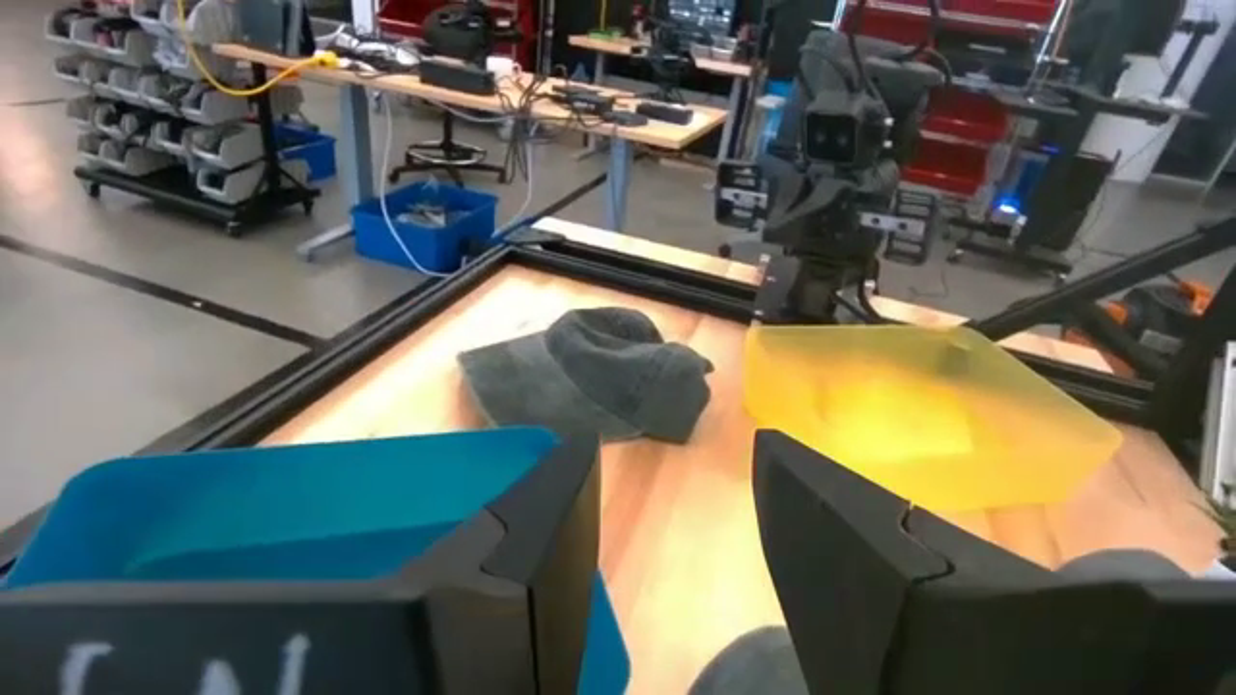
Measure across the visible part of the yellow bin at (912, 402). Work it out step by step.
Real size ≈ 28.1 cm
Opposite edges: (754, 417), (1097, 417)
Apparent size = 1097 - 754 = 343 px
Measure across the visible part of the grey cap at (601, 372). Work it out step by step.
Real size ≈ 19.4 cm
Opposite edges: (462, 366), (703, 378)
Apparent size = √((703 - 462)² + (378 - 366)²) = 241 px
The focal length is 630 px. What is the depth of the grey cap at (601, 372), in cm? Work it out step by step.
Depth = focal length · real size / apparent size = 630 · 19.4 / 241 = 50.7 cm
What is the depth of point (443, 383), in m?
0.54
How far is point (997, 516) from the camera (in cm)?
49.2
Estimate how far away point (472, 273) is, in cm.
71.6
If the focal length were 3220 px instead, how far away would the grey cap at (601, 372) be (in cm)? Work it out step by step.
Depth = focal length · real size / apparent size = 3220 · 19.4 / 241 = 259.2 cm
